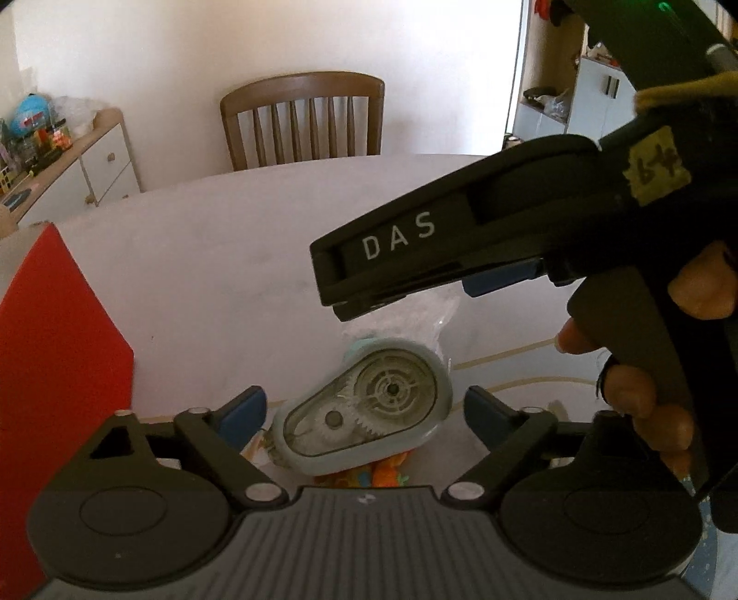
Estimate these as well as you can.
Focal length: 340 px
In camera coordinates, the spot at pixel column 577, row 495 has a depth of 5.1 cm.
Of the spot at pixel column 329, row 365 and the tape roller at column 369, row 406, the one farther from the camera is the spot at pixel column 329, row 365.
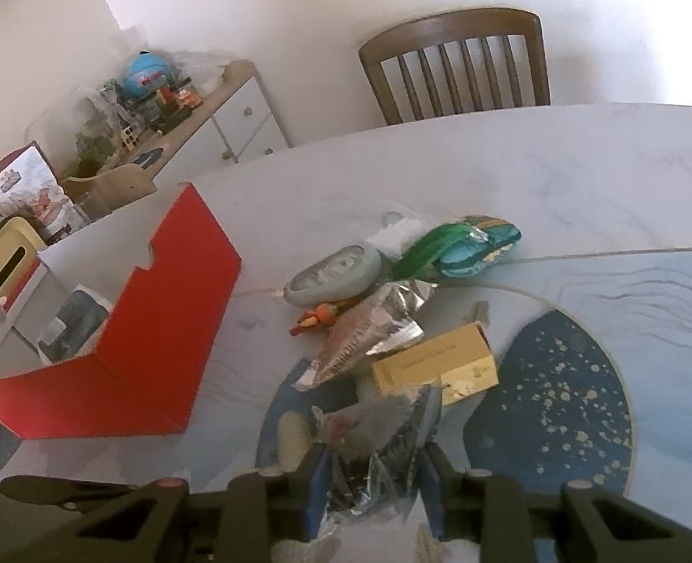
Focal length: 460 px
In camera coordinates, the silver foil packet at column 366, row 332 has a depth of 28.5 cm.
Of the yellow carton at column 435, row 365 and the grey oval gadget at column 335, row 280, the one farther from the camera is the grey oval gadget.
